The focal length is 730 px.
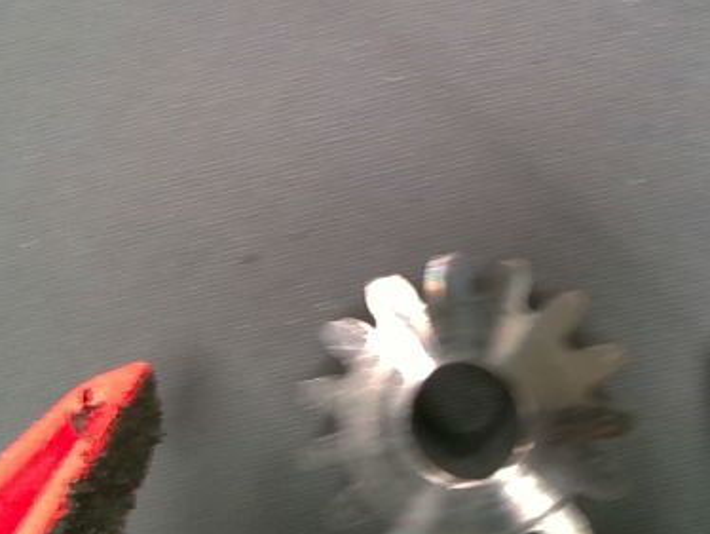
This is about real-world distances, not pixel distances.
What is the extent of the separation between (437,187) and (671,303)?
40 millimetres

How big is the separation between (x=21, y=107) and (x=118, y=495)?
0.065 m

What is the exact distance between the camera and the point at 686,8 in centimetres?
11.0

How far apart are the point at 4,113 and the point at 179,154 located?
0.095 ft

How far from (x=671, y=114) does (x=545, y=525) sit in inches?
2.52

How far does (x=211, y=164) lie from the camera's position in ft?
0.380

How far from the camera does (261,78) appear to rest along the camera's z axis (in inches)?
4.55

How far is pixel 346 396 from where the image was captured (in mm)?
95

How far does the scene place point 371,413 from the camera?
94 mm

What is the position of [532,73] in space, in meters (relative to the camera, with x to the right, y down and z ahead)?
(0.028, -0.031, 0.112)

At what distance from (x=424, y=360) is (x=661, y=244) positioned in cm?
4.5

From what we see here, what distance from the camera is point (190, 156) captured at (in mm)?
116

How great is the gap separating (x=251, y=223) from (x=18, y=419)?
4.7 centimetres

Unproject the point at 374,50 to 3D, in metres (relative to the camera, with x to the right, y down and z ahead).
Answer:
(0.003, -0.035, 0.114)

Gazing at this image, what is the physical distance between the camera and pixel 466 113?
0.371 ft

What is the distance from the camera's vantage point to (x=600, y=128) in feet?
0.365

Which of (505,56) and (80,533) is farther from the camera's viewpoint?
(505,56)

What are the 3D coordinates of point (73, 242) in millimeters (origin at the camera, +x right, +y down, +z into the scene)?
(-44, -4, 116)

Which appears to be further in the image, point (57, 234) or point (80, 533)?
point (57, 234)

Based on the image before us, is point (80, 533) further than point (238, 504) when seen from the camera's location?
No

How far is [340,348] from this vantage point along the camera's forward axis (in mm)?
97
